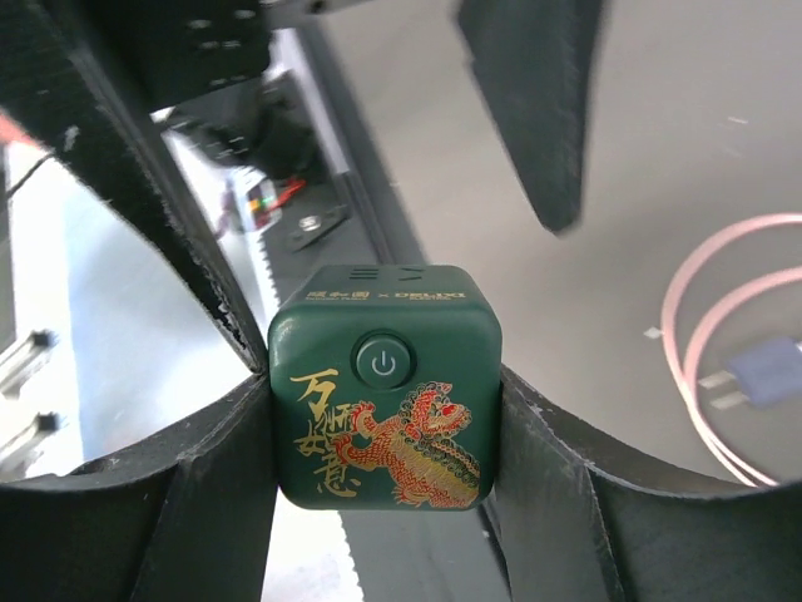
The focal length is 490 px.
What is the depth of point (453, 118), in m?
0.411
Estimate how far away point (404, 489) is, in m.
0.124
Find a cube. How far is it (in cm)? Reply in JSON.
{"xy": [386, 383], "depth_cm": 11.6}
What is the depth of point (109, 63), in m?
0.089
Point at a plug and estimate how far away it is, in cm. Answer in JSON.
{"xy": [765, 370], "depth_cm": 25.5}
